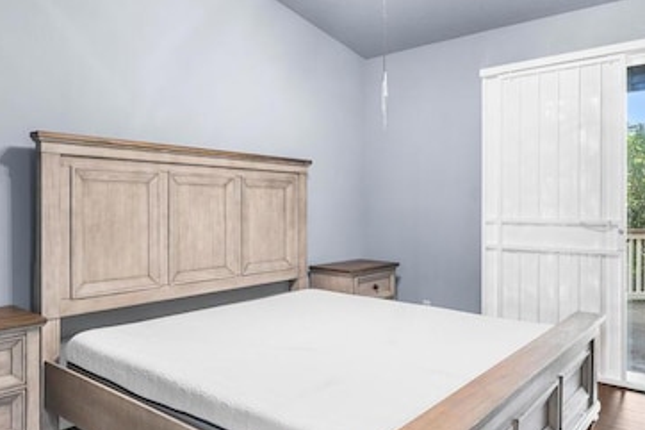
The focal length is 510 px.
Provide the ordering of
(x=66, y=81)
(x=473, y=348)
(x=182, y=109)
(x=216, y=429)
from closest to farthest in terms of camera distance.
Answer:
(x=216, y=429)
(x=473, y=348)
(x=66, y=81)
(x=182, y=109)

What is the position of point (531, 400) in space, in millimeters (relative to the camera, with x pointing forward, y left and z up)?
(1683, -704, -620)

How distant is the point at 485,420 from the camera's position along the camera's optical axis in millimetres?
1352

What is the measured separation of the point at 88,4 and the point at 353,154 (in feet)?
7.70

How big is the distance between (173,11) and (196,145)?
31.9 inches

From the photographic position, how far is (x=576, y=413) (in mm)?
2177

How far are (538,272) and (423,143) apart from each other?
1.37 meters

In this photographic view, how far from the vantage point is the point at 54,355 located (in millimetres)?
2463

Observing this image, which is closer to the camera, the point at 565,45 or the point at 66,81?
the point at 66,81

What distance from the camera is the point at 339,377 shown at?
1.72 meters

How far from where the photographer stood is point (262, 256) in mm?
3441

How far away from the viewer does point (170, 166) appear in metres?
2.90

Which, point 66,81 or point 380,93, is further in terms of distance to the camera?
point 380,93

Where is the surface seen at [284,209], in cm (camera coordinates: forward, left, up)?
(357, 26, 4)

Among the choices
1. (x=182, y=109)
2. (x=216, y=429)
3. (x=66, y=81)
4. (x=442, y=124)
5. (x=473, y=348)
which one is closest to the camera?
(x=216, y=429)

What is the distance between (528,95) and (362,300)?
6.30 ft

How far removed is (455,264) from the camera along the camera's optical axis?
13.2ft

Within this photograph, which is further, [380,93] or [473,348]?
[380,93]

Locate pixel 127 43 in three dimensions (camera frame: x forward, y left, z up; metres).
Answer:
(2.91, 1.09, 0.97)

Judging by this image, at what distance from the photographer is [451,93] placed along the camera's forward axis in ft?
13.2

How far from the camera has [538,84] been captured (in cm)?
352

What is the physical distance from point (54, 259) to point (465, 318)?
1996 mm

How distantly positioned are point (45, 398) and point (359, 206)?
2.79 m
